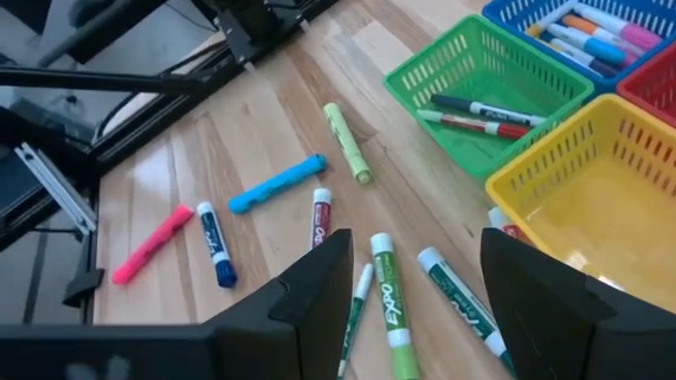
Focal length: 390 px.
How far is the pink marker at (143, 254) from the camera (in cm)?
43.8
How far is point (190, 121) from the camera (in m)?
0.591
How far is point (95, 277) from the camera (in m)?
0.476
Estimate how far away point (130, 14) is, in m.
0.879
